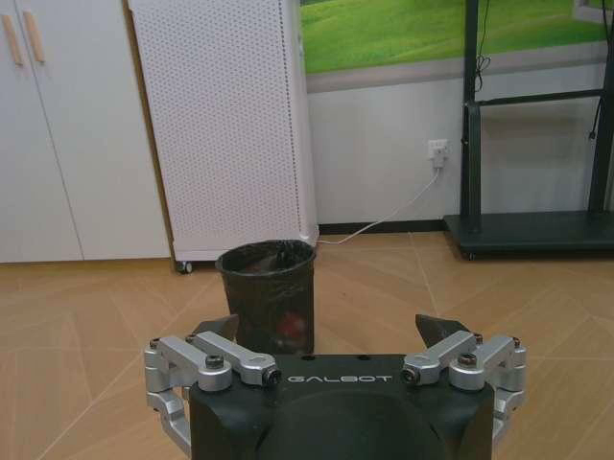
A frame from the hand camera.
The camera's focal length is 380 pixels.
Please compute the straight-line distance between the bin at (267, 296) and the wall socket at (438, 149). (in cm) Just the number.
124
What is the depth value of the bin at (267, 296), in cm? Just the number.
80
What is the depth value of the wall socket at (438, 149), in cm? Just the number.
171
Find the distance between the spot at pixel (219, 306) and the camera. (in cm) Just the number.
125
